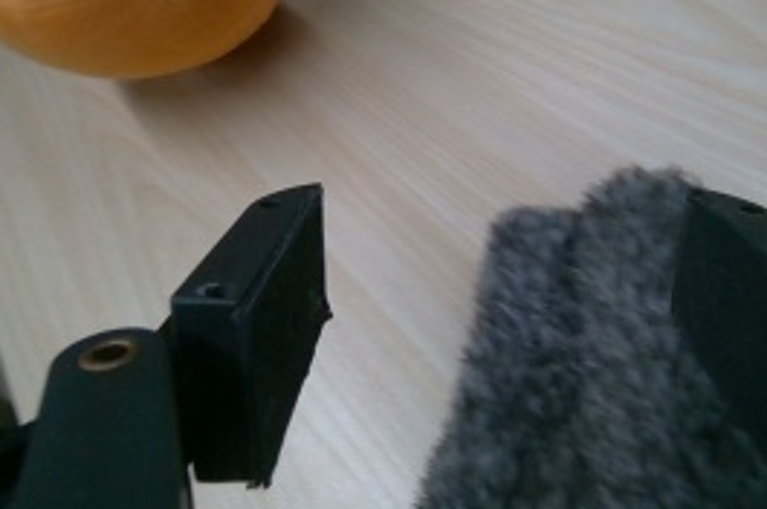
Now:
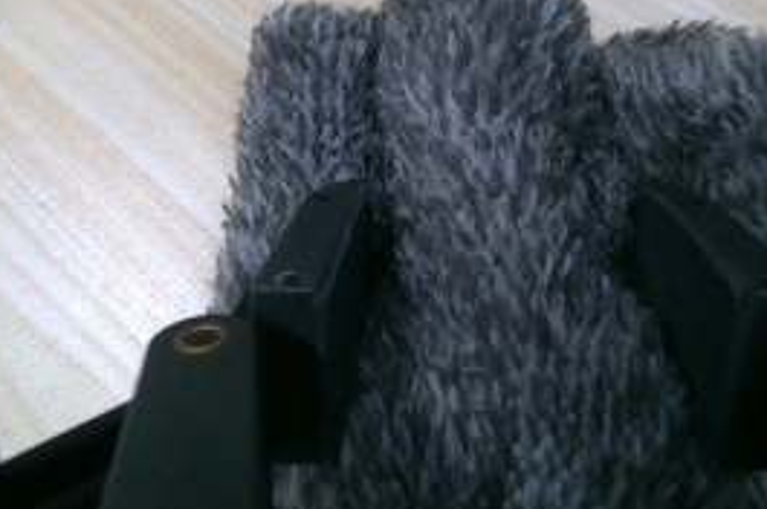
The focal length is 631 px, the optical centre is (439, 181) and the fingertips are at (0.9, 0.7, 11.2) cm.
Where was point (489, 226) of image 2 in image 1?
[653, 382]
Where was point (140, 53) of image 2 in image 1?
[396, 236]
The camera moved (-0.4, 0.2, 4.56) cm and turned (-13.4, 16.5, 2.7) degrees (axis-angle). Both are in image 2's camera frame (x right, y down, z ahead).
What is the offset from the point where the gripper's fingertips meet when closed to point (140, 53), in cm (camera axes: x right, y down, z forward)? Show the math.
Same point in image 1: (396, 236)
Lens distortion: small
With the camera's turn undone = (396, 236) rotated by (13.4, -16.5, -2.7) degrees = (202, 92)
Shift in x = 202 − 140 = 62 px
Pixels from centre = 202 − 439 = -237 px
Depth = (focal length × move right − pixels from centre × move ahead) ÷ shift = (631 × (-0.4) − (-237) × 4.56) ÷ 62 = (-252.4 − (-1080.72)) ÷ 62 = 828.32 ÷ 62 = 13.4 cm
Right of the camera = (x − centre x) × depth ÷ focal length = (140 − 439) × 13.4 ÷ 631 = -6.3 cm
Down from the camera = (y − centre y) × depth ÷ focal length = (53 − 181) × 13.4 ÷ 631 = -2.7 cm
Offset = (right, down, depth) − fingertips = (-6.3, -2.7, 13.4) − (0.9, 0.7, 11.2) = (-7.2, -3.4, 2.2) cm
Between the fingers? no
